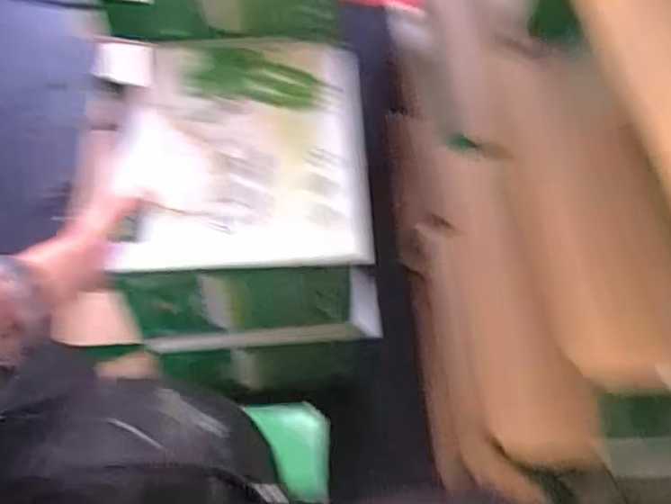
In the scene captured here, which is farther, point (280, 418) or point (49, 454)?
point (280, 418)

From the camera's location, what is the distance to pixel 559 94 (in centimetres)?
94.4

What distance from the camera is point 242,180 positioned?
0.712m

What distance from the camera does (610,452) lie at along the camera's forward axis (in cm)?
54.1

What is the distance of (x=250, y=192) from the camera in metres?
0.699

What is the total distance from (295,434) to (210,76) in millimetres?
481

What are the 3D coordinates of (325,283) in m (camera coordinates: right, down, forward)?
(-0.011, 0.033, 0.665)

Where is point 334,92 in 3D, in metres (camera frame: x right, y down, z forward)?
(-0.002, -0.202, 0.805)

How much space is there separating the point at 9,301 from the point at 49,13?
103.1 cm

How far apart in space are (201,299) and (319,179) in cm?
18.5

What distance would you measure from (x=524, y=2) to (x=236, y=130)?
0.347 m

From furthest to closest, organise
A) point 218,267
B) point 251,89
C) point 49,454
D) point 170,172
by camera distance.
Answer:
point 170,172
point 251,89
point 218,267
point 49,454

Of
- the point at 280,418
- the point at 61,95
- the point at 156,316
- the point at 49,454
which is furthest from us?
the point at 61,95

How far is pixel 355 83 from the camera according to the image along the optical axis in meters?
0.831

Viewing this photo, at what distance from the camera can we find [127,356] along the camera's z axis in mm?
741

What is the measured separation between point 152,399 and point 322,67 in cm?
47.1

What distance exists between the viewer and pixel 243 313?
71.6 centimetres

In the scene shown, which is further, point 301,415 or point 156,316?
point 156,316

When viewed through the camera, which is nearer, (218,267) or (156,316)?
(218,267)

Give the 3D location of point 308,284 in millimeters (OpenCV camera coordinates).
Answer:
(-28, 35, 669)

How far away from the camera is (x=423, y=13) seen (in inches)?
50.97

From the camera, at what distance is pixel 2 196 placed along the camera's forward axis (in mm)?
1083

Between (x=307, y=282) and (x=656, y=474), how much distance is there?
0.362 meters
